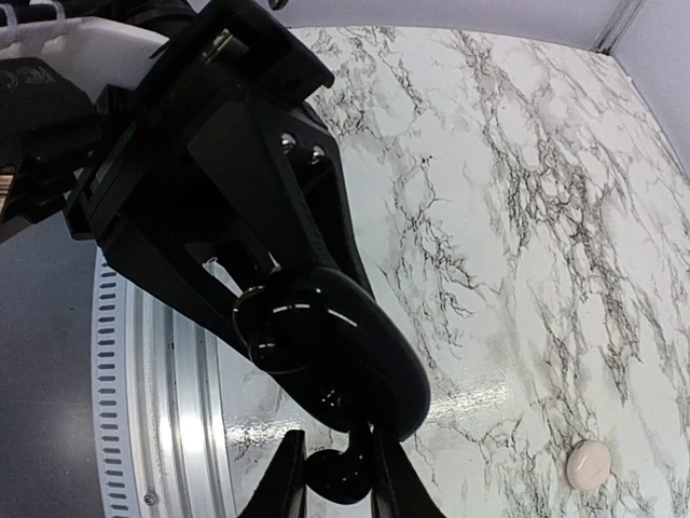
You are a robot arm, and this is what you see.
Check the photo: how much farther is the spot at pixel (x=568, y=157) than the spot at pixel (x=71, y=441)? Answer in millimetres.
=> 142 mm
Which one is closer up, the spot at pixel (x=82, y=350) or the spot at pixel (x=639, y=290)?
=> the spot at pixel (x=82, y=350)
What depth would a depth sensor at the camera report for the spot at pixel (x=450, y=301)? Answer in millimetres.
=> 318 mm
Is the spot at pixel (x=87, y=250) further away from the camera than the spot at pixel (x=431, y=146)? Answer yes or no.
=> no
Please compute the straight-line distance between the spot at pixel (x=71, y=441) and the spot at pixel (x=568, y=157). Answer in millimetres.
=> 627 mm
